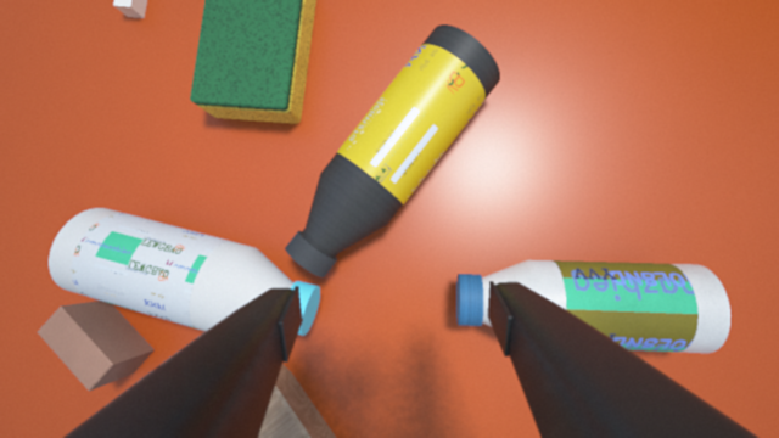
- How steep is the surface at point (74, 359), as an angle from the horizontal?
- approximately 0°
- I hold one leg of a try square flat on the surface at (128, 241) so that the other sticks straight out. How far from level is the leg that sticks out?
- approximately 57°
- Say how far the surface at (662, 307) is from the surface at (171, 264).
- approximately 26.3 centimeters
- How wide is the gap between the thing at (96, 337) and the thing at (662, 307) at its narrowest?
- approximately 20.8 centimeters
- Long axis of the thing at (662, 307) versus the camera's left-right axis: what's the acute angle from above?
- approximately 1°
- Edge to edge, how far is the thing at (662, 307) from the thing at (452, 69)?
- approximately 5.2 centimeters
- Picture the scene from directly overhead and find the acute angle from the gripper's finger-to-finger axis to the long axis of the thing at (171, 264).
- approximately 16°
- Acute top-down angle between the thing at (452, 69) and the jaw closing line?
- approximately 50°
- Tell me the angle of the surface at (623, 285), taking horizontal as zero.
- approximately 31°
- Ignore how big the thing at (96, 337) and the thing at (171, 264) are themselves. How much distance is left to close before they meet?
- approximately 0.9 centimeters
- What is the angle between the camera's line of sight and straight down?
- approximately 8°
